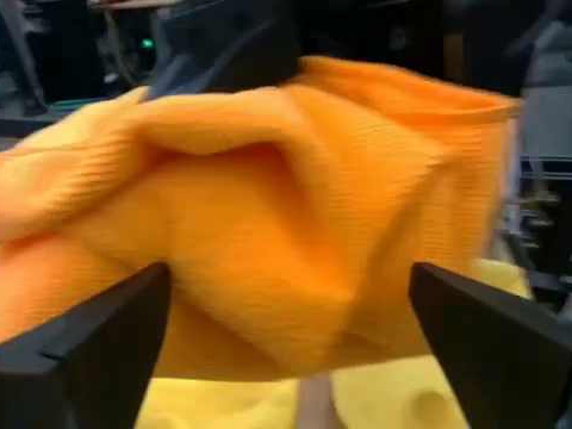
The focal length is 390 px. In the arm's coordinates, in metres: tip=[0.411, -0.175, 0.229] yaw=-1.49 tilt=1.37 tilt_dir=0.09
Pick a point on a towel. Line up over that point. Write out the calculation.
Towel: pixel (265, 215)
Where the gripper would land: (291, 285)
Gap right in the picture ≈ -0.006 m
Gap up in the picture ≈ 0.010 m
Picture right, in the arm's axes = (cos(yaw), sin(yaw)) = (cos(-1.49), sin(-1.49)) = (0.081, -0.997)
Picture up, in the arm's axes = (-sin(yaw), cos(yaw)) = (0.997, 0.081)
Move = gap right × picture right + gap up × picture up = -0.006 × (0.081, -0.997) + 0.010 × (0.997, 0.081) = (0.009, 0.007) m
New position = tip + move = (0.411, -0.175) + (0.009, 0.007) = (0.420, -0.168) m
Length of the move = √(0.009² + 0.007²) = 0.011 m
Already lined up (within 0.02 m)? 0.011 < 0.02, so yes
